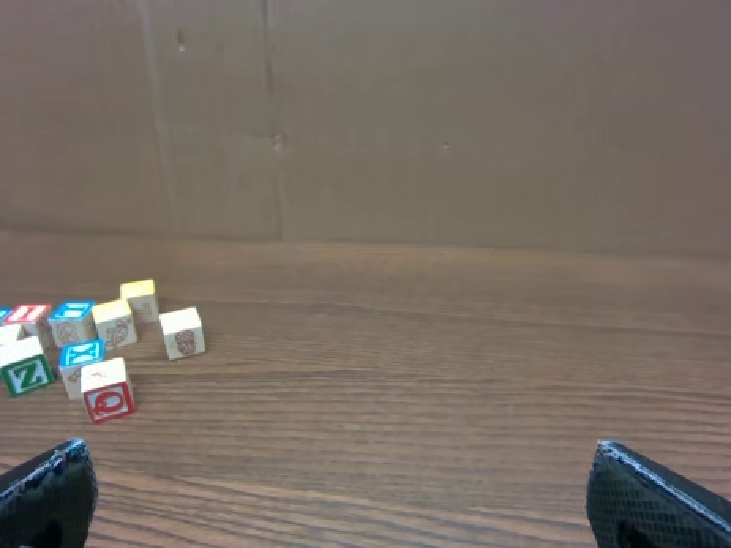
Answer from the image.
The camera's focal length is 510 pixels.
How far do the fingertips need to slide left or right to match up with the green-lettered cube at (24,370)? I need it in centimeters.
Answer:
left: 24.0
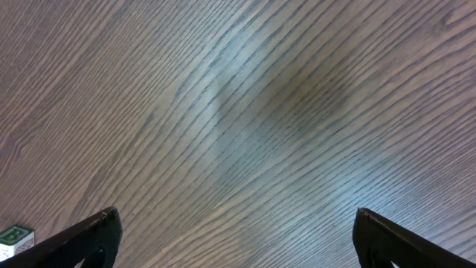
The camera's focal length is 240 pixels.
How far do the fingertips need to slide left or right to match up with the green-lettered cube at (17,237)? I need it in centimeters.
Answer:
left: 27.5
